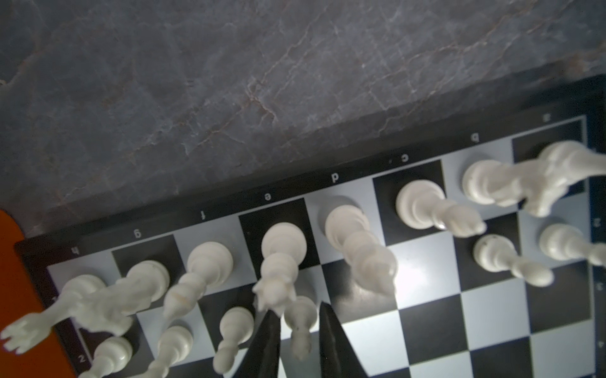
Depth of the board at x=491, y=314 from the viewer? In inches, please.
The camera is 4.1 inches from the board at x=491, y=314.
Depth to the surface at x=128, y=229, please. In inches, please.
Approximately 3.8 inches.
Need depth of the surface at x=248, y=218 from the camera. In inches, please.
Close to 3.8 inches.
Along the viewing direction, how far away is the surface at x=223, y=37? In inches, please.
Estimated at 4.0 inches.
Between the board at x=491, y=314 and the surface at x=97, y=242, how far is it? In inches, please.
They're about 7.6 inches apart.
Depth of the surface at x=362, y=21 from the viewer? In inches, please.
4.0 inches or so.
